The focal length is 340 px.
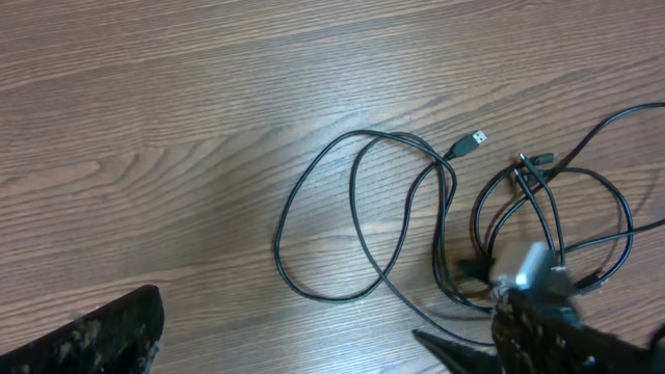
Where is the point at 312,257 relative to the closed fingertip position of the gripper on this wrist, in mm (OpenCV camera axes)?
(-22, 41, 268)

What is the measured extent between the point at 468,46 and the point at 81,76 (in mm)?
405

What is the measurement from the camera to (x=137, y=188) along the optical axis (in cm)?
34.4

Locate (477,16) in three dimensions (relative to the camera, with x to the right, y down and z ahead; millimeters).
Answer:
(159, -190, 369)

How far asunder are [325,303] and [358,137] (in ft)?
0.602

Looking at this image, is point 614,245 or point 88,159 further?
point 614,245

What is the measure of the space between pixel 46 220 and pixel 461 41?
0.474 m

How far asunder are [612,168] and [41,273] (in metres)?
0.635

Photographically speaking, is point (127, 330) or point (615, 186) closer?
point (127, 330)

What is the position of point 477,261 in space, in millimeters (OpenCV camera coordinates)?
(162, 83, 380)

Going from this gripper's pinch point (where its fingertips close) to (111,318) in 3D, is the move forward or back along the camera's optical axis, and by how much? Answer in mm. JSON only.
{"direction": "back", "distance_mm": 21}

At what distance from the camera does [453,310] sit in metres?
0.380

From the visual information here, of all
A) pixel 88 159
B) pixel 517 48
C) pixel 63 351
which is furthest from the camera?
pixel 517 48

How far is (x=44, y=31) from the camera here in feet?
1.083

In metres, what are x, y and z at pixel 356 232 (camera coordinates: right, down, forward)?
(0.025, 0.048, 0.366)

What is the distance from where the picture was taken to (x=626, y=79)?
1.274 ft

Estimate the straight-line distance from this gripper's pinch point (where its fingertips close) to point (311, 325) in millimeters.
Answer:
296

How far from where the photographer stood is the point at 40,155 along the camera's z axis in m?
0.334

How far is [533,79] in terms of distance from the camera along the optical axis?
37.8 centimetres

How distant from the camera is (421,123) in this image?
0.368m

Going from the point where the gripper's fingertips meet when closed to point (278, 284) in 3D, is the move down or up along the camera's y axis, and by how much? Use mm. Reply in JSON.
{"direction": "down", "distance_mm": 69}

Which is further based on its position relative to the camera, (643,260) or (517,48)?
(643,260)

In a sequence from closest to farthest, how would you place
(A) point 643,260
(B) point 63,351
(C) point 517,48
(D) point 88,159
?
(B) point 63,351
(D) point 88,159
(C) point 517,48
(A) point 643,260

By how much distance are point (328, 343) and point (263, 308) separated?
82 millimetres

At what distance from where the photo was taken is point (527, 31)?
1.231ft

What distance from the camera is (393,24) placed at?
1.185ft

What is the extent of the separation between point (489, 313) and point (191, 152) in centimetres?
37.3
